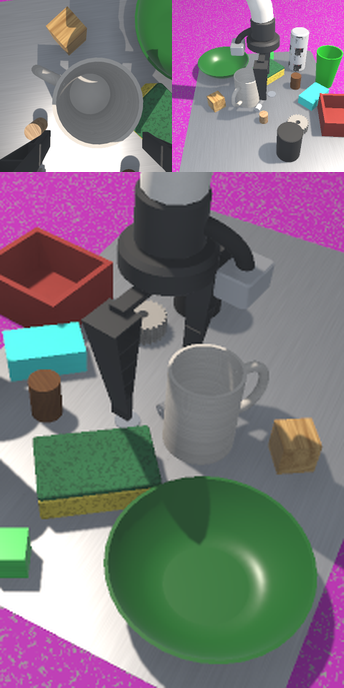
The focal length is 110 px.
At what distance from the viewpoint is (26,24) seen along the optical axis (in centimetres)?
16.3

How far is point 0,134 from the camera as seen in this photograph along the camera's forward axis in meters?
0.163

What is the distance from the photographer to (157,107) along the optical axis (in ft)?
0.452

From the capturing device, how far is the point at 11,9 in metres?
0.162

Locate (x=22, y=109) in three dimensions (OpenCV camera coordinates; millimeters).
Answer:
(-98, 38, 164)

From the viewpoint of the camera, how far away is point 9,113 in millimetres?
163

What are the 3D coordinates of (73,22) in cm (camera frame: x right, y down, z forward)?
(-1.5, -7.6, 13.0)

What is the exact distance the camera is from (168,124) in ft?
0.454

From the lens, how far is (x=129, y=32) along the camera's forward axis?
16.9 cm

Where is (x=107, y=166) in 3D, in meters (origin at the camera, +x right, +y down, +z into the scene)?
(0.034, 0.127, 0.169)

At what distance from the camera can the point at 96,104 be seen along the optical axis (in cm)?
16.4

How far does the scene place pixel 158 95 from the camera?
138 mm
